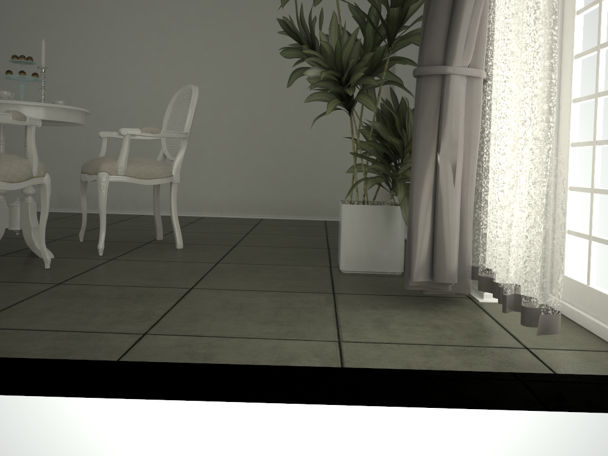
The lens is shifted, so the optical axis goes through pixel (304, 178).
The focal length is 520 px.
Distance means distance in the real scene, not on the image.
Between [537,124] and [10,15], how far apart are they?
17.7ft

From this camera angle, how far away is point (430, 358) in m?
1.52

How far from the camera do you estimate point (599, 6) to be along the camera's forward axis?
6.07 ft

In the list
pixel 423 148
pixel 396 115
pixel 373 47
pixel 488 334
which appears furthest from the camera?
pixel 373 47

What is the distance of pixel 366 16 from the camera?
8.27 feet

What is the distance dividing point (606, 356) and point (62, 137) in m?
5.08

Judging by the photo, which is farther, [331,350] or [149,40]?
[149,40]

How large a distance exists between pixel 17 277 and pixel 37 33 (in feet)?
12.2

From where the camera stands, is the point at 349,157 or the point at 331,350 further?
the point at 349,157

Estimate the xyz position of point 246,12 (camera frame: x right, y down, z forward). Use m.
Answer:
(-0.57, -1.64, 5.19)

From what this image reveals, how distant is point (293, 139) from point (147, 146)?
1.46 metres

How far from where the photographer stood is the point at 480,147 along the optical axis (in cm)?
213

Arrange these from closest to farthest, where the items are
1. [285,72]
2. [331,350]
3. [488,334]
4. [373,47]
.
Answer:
[331,350] < [488,334] < [373,47] < [285,72]

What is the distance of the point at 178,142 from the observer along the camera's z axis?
3.43m

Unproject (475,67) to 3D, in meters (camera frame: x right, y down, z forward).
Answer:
(0.67, -0.43, 2.05)

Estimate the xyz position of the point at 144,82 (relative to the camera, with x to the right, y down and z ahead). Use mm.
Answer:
(-1594, -962, 5241)

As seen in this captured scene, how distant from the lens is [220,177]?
5.25 meters

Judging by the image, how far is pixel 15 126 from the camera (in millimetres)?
5290

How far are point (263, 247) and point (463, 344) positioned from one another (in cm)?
193

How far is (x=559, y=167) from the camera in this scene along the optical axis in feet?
4.92

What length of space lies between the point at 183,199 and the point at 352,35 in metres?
3.23

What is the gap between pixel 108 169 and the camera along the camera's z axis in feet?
9.80

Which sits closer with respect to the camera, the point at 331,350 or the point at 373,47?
the point at 331,350
